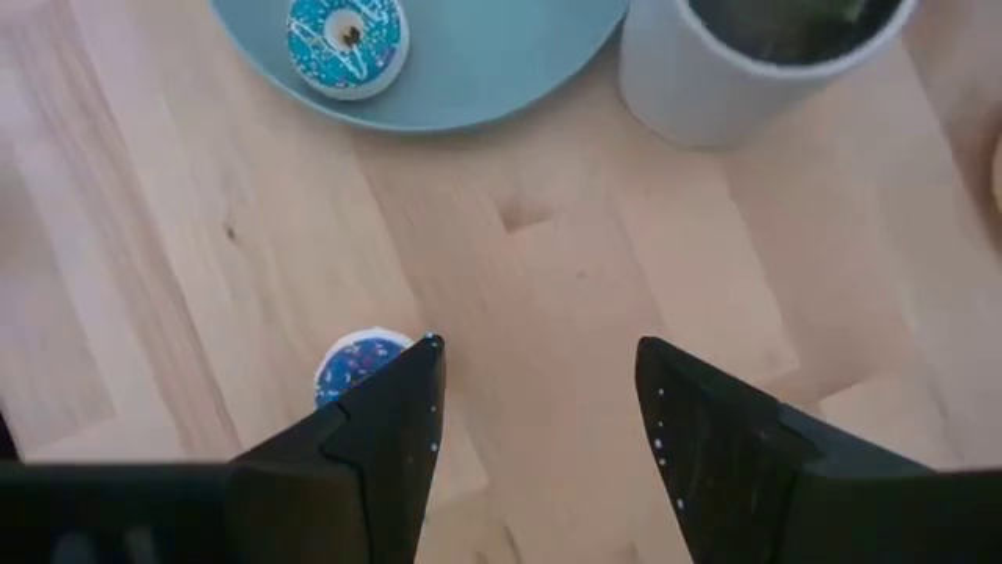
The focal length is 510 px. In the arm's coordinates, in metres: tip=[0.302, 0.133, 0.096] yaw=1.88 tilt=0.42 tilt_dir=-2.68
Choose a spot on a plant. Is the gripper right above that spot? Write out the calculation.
Plant: at (736, 71)
Spot straight below the gripper: (540, 338)
Gap right in the picture ≈ 0.057 m
Gap up in the picture ≈ 0.083 m
Picture right, in the arm's axes = (cos(yaw), sin(yaw)) = (cos(1.88), sin(1.88)) = (-0.304, 0.953)
Picture up, in the arm's axes = (-sin(yaw), cos(yaw)) = (-0.953, -0.304)
Move = gap right · picture right + gap up · picture up = 0.057 · (-0.304, 0.953) + 0.083 · (-0.953, -0.304) = (-0.096, 0.029) m
Goal = tip + move = (0.302, 0.133) + (-0.096, 0.029) = (0.206, 0.162) m
Distance to move = √((-0.096)² + 0.029²) = 0.100 m
Lined up (within 0.02 m)? 0.100 ≥ 0.02, so no
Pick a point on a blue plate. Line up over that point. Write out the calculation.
Blue plate: at (468, 79)
Spot straight below the gripper: (540, 338)
Gap right in the picture ≈ -0.030 m
Gap up in the picture ≈ 0.109 m
Picture right, in the arm's axes = (cos(yaw), sin(yaw)) = (cos(1.88), sin(1.88)) = (-0.304, 0.953)
Picture up, in the arm's axes = (-sin(yaw), cos(yaw)) = (-0.953, -0.304)
Move = gap right · picture right + gap up · picture up = -0.030 · (-0.304, 0.953) + 0.109 · (-0.953, -0.304) = (-0.095, -0.062) m
Goal = tip + move = (0.302, 0.133) + (-0.095, -0.062) = (0.207, 0.071) m
Distance to move = √((-0.095)² + (-0.062)²) = 0.113 m
Lined up before the move (within 0.02 m)? 0.113 ≥ 0.02, so no
